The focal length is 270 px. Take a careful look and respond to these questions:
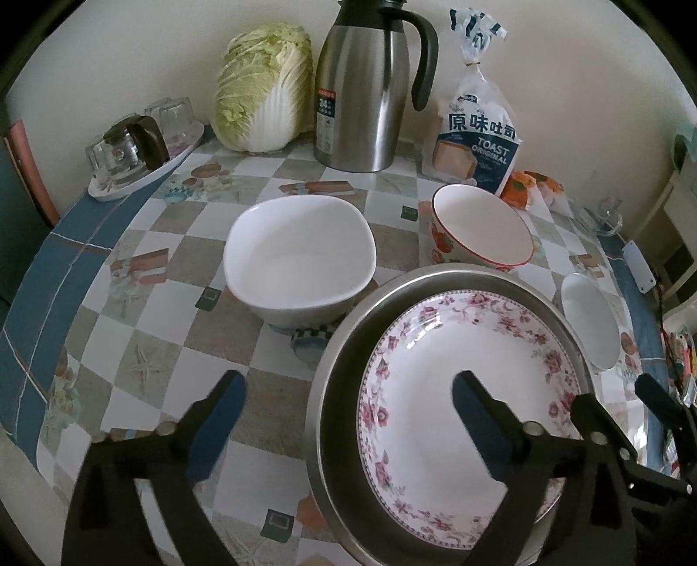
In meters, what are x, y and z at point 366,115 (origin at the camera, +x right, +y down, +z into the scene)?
(0.024, -0.237, 0.284)

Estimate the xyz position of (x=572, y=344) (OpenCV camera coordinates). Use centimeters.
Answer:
(19.6, 3.9, 17.0)

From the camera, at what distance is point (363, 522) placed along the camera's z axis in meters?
0.10

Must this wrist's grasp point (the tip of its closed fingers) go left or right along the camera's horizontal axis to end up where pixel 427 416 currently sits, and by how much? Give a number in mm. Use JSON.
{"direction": "right", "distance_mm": 55}

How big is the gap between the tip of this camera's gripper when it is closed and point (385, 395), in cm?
4.5

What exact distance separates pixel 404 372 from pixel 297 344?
90mm

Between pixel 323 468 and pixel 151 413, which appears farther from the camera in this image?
pixel 151 413

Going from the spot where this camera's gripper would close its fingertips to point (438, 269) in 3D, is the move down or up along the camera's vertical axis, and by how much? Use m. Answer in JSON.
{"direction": "up", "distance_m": 0.057}

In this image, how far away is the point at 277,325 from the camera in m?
0.21

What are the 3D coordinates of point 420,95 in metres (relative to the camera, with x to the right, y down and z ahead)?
(0.081, -0.229, 0.227)

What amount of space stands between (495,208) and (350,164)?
20.4 cm

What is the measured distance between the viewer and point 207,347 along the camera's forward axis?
0.20 metres

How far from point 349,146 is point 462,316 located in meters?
0.27

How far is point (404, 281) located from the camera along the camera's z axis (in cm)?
18.0

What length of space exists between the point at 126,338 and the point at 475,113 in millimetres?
472

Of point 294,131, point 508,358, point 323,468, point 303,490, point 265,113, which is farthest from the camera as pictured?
point 294,131

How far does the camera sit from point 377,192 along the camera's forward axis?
32.6cm

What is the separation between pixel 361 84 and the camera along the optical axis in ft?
0.82

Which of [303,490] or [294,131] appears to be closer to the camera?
[303,490]

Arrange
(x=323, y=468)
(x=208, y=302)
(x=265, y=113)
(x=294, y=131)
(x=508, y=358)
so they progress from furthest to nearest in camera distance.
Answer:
1. (x=294, y=131)
2. (x=265, y=113)
3. (x=208, y=302)
4. (x=508, y=358)
5. (x=323, y=468)

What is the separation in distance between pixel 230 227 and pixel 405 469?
286 millimetres

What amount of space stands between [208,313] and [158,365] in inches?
2.70

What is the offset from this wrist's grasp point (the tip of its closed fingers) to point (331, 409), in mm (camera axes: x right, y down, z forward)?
(-8, 24, 3)

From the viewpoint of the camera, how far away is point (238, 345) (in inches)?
8.17

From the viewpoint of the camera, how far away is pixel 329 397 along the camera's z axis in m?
0.14

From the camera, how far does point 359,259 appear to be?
0.20m

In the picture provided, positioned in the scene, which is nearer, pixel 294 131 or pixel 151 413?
pixel 151 413
